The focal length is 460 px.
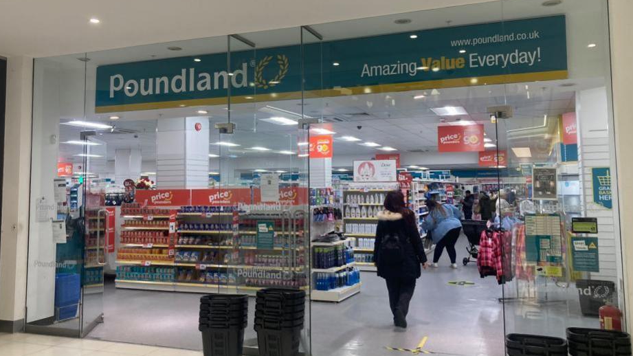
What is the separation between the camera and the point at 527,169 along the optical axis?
169 inches

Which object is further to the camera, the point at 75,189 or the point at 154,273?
the point at 154,273

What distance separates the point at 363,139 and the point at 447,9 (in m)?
11.2

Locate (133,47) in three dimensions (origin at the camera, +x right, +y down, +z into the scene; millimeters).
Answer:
(-2192, -1570, 5532)

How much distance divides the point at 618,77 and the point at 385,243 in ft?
9.97

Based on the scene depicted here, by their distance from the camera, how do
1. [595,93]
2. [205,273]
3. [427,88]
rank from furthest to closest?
1. [205,273]
2. [427,88]
3. [595,93]

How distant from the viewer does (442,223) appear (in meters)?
10.0

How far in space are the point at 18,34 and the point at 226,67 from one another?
2.23 m

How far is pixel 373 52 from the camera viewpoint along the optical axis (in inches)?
201

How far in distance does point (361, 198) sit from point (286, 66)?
18.5 ft

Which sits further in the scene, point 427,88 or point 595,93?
point 427,88

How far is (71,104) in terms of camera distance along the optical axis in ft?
20.1

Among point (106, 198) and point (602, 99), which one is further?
point (106, 198)

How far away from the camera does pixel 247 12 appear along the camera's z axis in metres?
4.26

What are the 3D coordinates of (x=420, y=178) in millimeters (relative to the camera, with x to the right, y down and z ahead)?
(3307, 10, 14675)

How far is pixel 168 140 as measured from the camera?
9.45 metres

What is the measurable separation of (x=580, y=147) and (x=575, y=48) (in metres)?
1.01

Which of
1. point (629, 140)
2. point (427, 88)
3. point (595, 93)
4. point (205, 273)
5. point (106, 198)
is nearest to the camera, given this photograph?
point (629, 140)

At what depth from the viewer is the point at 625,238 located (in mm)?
3483

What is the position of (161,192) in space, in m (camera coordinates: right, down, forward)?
(-2.87, 0.27, 8.59)

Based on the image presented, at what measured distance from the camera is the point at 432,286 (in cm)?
821

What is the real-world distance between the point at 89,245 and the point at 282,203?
9.34 ft

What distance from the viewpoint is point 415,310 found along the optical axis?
21.4ft
